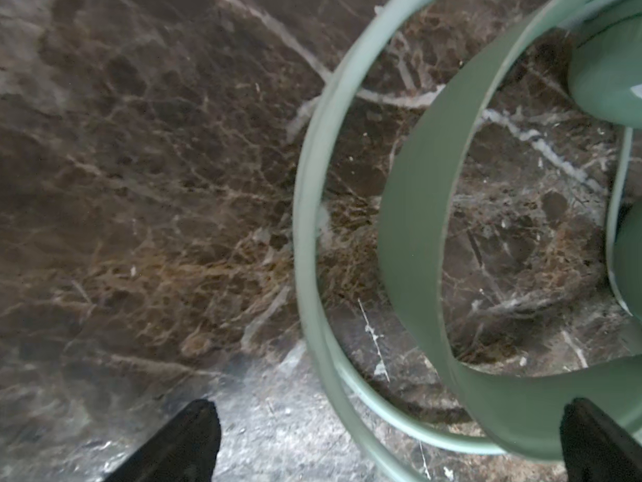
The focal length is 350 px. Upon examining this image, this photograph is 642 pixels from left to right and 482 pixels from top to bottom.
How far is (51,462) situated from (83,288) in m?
0.05

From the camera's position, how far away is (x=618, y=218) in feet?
0.52

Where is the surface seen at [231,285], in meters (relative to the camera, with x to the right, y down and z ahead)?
(-0.028, 0.013, 0.124)

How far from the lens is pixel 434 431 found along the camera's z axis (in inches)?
5.42

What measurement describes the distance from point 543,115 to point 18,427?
0.21 metres

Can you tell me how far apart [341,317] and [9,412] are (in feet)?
0.31

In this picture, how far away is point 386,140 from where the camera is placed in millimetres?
130

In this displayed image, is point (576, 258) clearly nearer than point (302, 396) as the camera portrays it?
No

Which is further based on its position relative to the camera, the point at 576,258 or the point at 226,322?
the point at 576,258

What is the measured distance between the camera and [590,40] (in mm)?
108

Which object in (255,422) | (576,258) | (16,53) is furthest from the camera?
(576,258)

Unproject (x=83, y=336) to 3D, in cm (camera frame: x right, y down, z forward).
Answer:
(-6.6, 2.5, 11.7)

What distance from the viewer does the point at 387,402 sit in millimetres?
139

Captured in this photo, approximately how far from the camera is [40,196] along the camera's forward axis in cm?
11.2

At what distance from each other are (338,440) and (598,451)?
3.60 inches

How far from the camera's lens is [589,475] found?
72mm

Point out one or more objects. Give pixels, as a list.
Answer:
- mint headband (412, 211)

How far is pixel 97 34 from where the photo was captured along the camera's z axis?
0.11m
